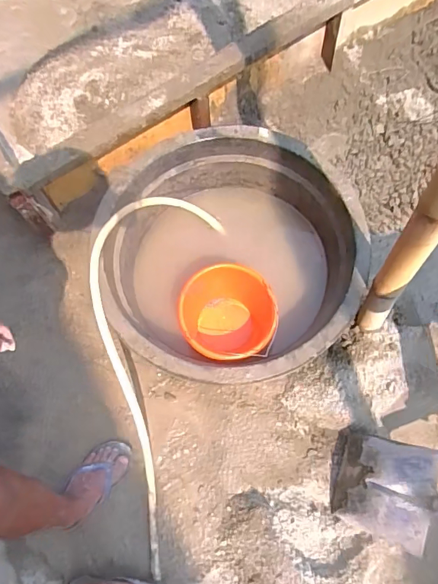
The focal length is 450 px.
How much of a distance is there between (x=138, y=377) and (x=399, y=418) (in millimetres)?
735

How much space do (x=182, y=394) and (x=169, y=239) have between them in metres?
0.47

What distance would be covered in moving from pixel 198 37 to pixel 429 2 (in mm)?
709

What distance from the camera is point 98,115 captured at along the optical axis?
1.27 meters

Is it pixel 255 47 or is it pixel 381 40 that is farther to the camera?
pixel 381 40

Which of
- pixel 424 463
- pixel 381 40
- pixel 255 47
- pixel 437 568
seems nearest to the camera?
pixel 424 463

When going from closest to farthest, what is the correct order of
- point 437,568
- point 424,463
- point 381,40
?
point 424,463 < point 437,568 < point 381,40

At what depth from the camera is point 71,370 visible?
1.33 meters

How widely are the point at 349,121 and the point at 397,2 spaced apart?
33.8 centimetres

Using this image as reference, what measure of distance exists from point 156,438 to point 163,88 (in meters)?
0.93

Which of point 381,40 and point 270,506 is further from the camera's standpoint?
point 381,40

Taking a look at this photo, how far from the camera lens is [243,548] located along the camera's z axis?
1088 mm

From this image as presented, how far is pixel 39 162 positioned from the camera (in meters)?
1.15

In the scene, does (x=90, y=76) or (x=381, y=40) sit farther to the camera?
(x=381, y=40)

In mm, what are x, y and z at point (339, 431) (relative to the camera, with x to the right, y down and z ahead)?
(329, 393, 1209)

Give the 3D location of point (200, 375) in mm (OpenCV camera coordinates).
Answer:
(-46, 202, 1028)

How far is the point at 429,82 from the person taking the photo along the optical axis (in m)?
1.42

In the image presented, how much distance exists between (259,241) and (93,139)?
1.739ft

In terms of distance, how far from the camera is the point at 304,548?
41.45 inches

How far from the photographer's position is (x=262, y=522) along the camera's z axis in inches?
42.74

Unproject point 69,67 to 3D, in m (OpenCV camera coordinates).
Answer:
(-0.400, -0.578, 1.269)

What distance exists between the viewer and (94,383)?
131.7 cm

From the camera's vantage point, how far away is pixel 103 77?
4.240ft
